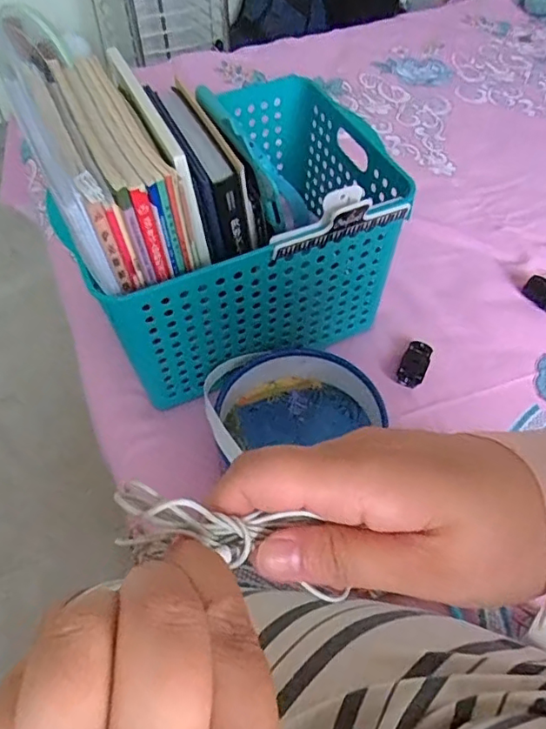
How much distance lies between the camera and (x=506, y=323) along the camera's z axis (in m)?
0.741

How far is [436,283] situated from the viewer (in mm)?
780

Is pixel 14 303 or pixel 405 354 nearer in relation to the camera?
pixel 405 354

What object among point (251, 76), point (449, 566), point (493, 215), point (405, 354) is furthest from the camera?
point (251, 76)

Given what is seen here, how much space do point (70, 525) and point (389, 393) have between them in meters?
0.736

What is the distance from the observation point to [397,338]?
2.364 ft

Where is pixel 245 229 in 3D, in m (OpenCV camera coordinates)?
(-0.028, -0.139, 0.578)

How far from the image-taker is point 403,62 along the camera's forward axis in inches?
44.68

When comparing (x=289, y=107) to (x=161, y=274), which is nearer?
(x=161, y=274)

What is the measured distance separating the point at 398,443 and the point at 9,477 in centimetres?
120.8

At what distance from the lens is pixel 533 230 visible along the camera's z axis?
0.846 m

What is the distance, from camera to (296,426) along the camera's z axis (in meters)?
0.634

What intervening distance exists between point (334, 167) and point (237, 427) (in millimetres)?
341

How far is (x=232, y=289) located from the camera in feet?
1.796

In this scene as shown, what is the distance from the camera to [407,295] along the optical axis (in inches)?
30.09

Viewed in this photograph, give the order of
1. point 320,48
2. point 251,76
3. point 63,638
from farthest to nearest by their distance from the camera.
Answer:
point 320,48 → point 251,76 → point 63,638

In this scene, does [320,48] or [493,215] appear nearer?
[493,215]

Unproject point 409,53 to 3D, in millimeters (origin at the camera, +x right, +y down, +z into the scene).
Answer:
(277, -633, 1149)

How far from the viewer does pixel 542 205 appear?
88.2cm

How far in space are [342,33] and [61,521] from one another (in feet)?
3.817

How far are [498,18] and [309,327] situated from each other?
1.020 m

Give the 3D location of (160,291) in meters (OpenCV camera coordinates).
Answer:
(-0.102, -0.066, 0.510)

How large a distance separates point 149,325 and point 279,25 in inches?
60.06
